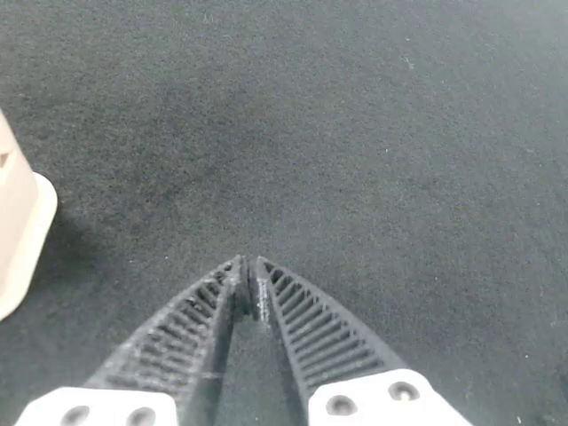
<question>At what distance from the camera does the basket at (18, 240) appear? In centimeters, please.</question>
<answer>Around 15.1 centimeters.</answer>
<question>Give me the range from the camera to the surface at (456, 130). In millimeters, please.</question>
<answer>244 millimeters from the camera.</answer>
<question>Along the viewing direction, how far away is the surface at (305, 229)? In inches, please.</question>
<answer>About 7.5 inches.</answer>
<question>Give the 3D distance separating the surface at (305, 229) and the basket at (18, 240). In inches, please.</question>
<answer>~4.6 inches</answer>
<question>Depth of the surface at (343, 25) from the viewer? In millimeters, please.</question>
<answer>Close to 264 millimeters.</answer>
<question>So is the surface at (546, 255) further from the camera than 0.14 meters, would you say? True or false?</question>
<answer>true</answer>
